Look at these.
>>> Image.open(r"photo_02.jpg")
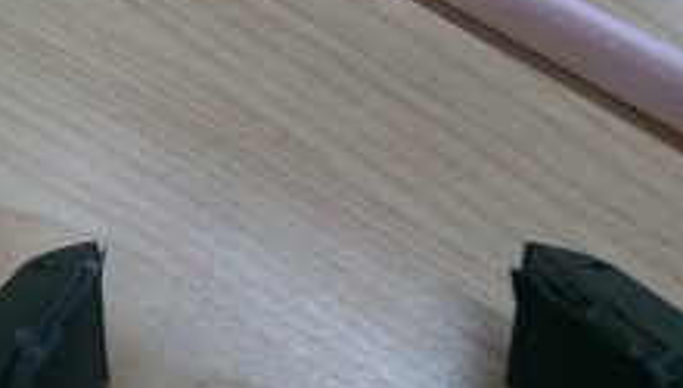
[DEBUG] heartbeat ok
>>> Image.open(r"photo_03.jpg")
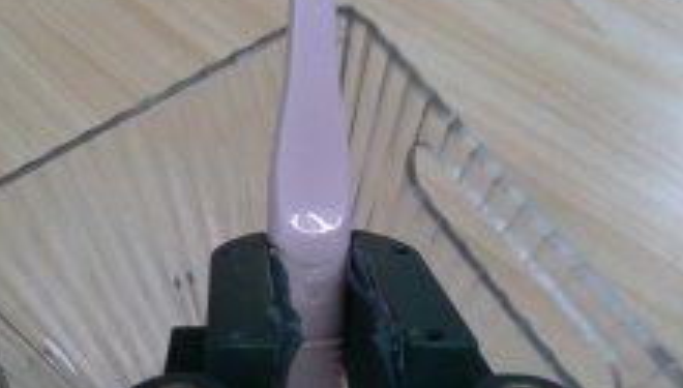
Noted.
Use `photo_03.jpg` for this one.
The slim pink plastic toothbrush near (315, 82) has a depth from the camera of 10.6 cm.
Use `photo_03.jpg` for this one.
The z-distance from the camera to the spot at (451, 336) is 7.8 cm.
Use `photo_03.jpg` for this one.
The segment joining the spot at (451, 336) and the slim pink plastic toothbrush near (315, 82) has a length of 4.6 cm.
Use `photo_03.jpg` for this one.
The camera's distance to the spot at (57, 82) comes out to 26.8 cm.
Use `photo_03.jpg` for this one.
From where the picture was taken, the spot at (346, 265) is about 9.9 cm away.
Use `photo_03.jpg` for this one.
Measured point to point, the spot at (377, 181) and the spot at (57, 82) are 18.0 cm apart.
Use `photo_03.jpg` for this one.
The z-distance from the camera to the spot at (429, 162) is 12.6 cm.
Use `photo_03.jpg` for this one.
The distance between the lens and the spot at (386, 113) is 12.5 cm.
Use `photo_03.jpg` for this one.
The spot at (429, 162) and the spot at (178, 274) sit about 7.3 cm from each other.
